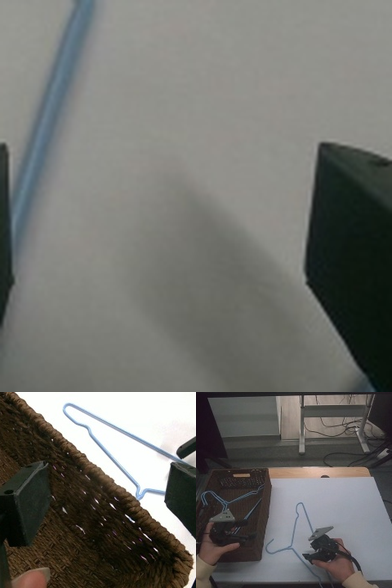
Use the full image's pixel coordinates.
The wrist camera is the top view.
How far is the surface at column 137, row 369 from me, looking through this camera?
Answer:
13.2 cm
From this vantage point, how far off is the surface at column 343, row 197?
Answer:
9.0 cm
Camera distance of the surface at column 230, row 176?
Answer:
14.3 cm
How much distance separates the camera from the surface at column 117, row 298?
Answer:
13.6 cm
